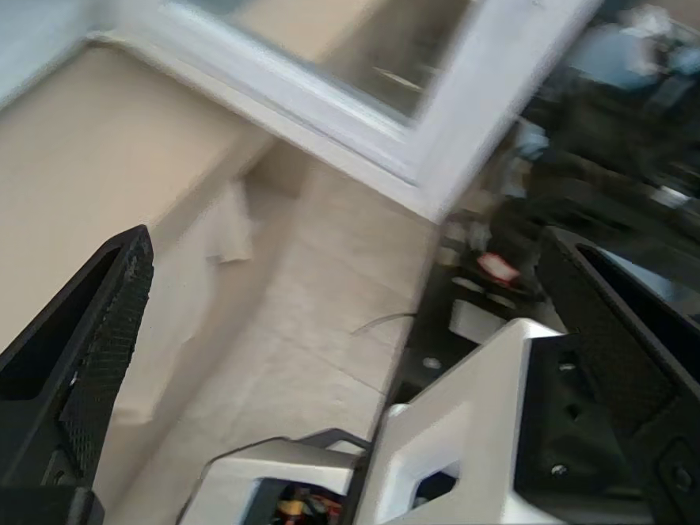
Question: Work out how far the spot at pixel column 656, row 398 is from the camera's viewpoint. Report lengths in mm. No need to be exact. Use a full sentence.
Answer: The spot at pixel column 656, row 398 has a depth from the camera of 93 mm.

Question: Find which of the spot at pixel column 606, row 154 and the spot at pixel column 478, row 287 lies farther from the camera. Use a full sentence.
Answer: Out of the spot at pixel column 606, row 154 and the spot at pixel column 478, row 287, the one further from the camera is the spot at pixel column 478, row 287.

Question: The spot at pixel column 226, row 323 is further than the spot at pixel column 477, row 405 by how much (mm)? No need to be exact. Use a full sentence.
Answer: The distance from the camera to the spot at pixel column 226, row 323 exceeds that to the spot at pixel column 477, row 405 by 718 mm.

Question: Distance between the spot at pixel column 477, row 405 and the spot at pixel column 656, row 398 please
Report lengths in mm. No need to be exact. Use a full sentence.
Answer: Measured in 3D, the distance from the spot at pixel column 477, row 405 to the spot at pixel column 656, row 398 is 245 mm.

Question: Tell me how far into the scene the spot at pixel column 154, row 117 sits, measured from the camera. Report lengths in mm. No need to be exact. Use a full sentence.
Answer: Relative to the camera, the spot at pixel column 154, row 117 sits at a depth of 499 mm.

Question: Compute the depth of the spot at pixel column 478, row 249 in camera coordinates. Report lengths in mm. No need to be exact. Use a full sentence.
Answer: Relative to the camera, the spot at pixel column 478, row 249 sits at a depth of 647 mm.

Question: Give the 3D distance separating the spot at pixel column 606, row 154 and the spot at pixel column 154, row 117. Report lengths in mm. No need to be exact. Use a full sentence.
Answer: Measured point to point, the spot at pixel column 606, row 154 and the spot at pixel column 154, row 117 are 431 mm apart.

Question: The spot at pixel column 226, row 323 from the spot at pixel column 478, row 249, distance (mm)? No need to be exact. Use a full sentence.
Answer: The spot at pixel column 478, row 249 lies at a distance from the spot at pixel column 226, row 323 of about 590 mm.

